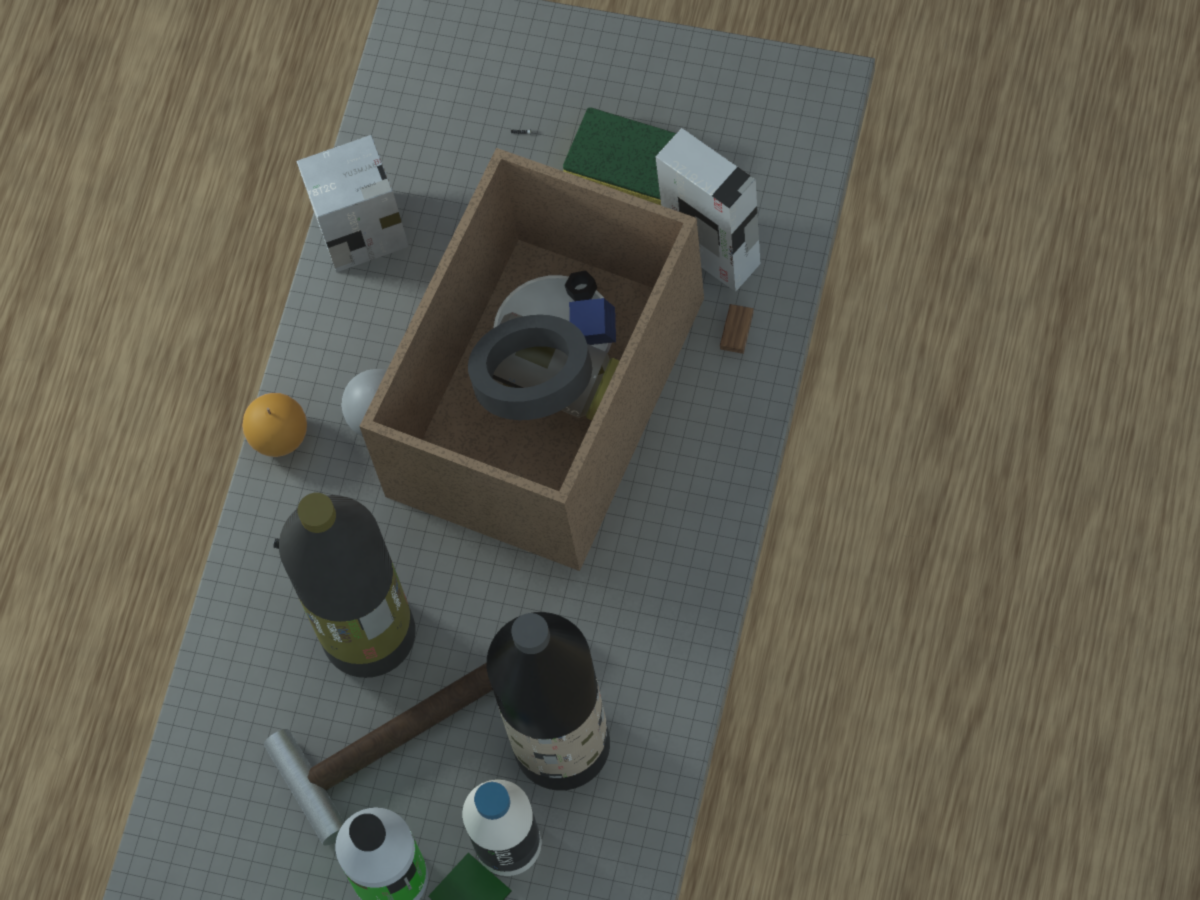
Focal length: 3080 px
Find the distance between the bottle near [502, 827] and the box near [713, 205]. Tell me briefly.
0.60 metres
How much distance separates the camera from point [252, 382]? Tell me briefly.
Around 3.89 metres.
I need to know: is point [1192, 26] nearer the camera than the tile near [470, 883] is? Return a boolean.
false
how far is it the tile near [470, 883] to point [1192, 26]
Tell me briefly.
About 1.78 metres, straight-line.
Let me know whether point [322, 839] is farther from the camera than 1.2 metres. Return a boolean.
true
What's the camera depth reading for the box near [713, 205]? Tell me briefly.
I'd say 2.82 metres.
